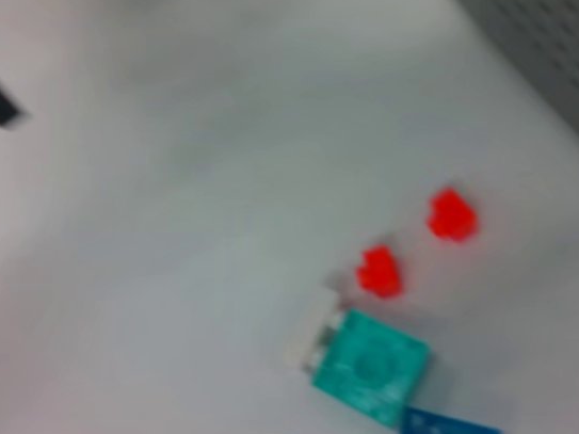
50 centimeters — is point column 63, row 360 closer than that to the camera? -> yes
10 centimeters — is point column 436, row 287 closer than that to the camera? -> no
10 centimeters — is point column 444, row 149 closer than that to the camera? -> no
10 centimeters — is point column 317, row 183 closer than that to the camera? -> no
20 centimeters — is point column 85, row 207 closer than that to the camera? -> no
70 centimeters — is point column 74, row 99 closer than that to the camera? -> yes
